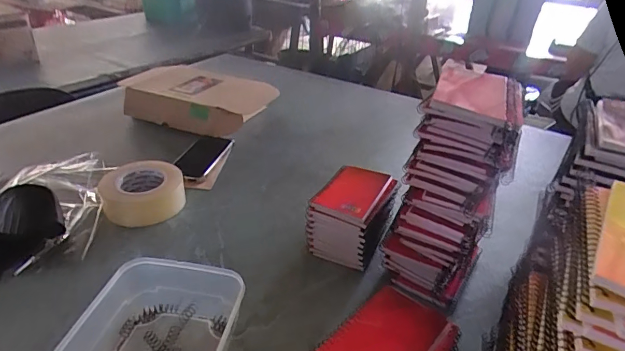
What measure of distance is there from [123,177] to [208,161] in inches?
6.58

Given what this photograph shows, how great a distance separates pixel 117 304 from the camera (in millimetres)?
507

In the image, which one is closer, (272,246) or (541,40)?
(272,246)

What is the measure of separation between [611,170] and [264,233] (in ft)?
1.62

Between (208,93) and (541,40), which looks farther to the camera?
(541,40)

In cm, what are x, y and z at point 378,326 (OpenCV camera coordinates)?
(6.9, 16.0, 43.9)

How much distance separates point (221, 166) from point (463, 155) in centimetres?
53.5

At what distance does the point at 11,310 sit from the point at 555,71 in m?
2.61

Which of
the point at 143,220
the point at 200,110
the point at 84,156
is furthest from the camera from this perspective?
the point at 200,110

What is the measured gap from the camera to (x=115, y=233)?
2.310 ft

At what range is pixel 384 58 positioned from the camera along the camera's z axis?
8.375 ft

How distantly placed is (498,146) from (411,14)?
81.64 inches

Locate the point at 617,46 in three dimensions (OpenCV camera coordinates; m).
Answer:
(1.147, -0.484, 1.559)

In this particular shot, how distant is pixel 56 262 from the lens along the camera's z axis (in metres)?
0.65

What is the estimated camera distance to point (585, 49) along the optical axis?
174.3 cm

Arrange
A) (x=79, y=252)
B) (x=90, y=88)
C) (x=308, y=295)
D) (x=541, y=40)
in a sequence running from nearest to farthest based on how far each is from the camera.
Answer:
(x=308, y=295)
(x=79, y=252)
(x=90, y=88)
(x=541, y=40)

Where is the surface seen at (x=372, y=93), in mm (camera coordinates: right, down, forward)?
(200, -272, 1370)

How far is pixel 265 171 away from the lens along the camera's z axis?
2.965 ft

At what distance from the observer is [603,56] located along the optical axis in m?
1.60

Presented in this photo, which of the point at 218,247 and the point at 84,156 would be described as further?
the point at 84,156

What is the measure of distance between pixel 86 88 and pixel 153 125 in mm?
1161

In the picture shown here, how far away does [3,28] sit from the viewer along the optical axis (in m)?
2.14

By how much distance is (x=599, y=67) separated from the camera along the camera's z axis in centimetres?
161.1
